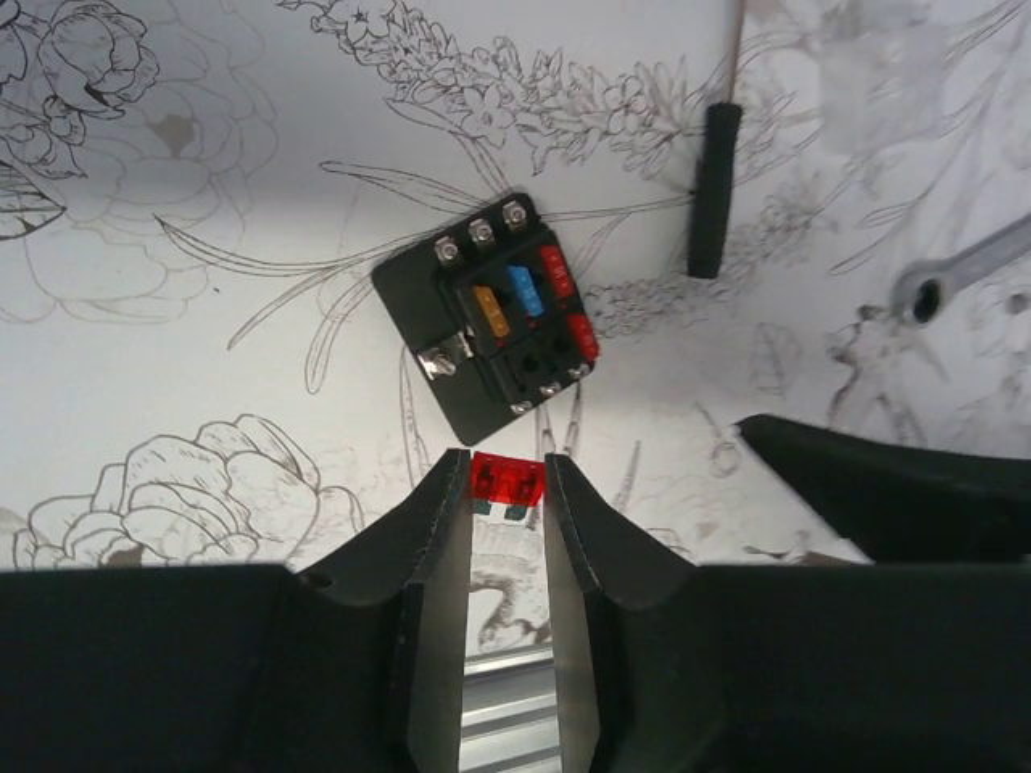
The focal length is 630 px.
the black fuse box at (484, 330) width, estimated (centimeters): 6.9
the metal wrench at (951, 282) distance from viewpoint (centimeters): 36.3
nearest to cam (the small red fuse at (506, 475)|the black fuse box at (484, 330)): small red fuse
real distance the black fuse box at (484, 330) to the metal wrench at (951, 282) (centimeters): 29.5
